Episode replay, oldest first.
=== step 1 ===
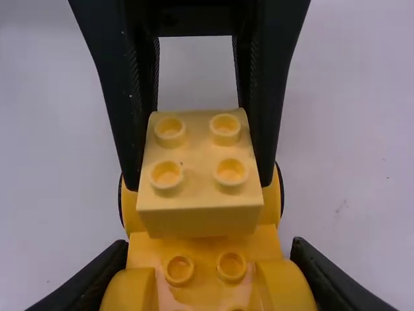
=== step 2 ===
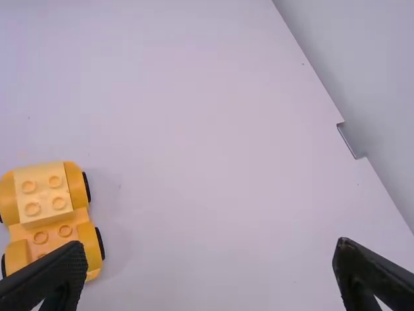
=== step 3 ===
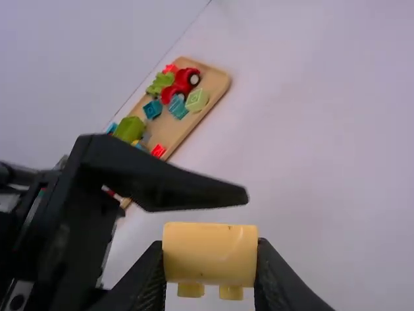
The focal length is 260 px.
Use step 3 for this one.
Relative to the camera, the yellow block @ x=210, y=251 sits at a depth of 8.4 centimetres.
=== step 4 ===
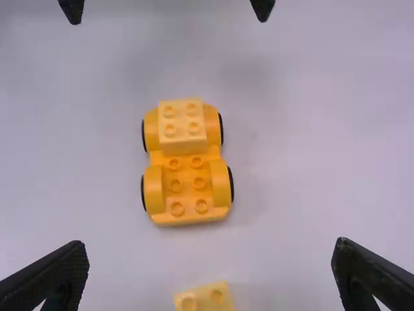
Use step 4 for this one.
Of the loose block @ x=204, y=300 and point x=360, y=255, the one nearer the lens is point x=360, y=255.
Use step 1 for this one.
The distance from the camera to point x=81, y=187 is 12.9 centimetres.
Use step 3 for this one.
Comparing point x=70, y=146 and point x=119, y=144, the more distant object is point x=70, y=146.
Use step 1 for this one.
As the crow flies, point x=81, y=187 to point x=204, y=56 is 13.6 centimetres.
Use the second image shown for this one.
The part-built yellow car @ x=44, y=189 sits 18.0 centimetres from the camera.
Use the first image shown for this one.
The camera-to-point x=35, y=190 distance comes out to 12.8 centimetres.
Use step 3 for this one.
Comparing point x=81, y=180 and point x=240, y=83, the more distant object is point x=240, y=83.
